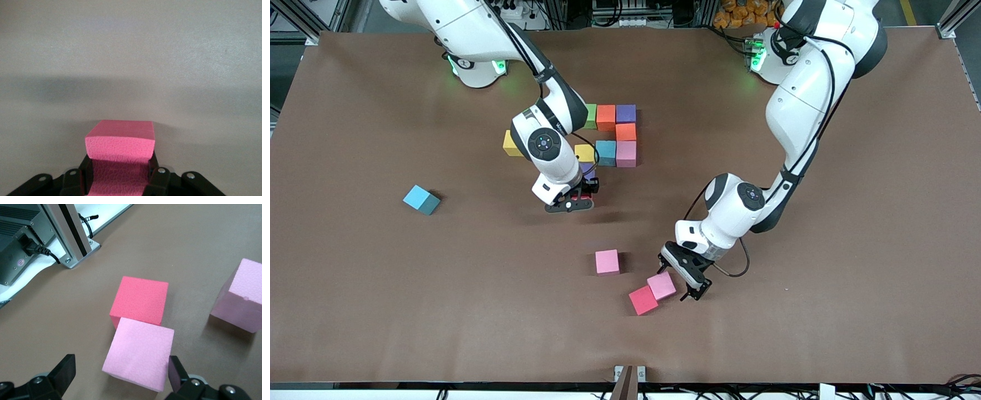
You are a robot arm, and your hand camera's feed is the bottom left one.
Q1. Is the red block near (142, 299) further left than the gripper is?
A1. No.

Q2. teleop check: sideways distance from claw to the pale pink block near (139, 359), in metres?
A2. right by 0.017

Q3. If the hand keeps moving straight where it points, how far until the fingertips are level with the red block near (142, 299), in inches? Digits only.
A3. 1.3

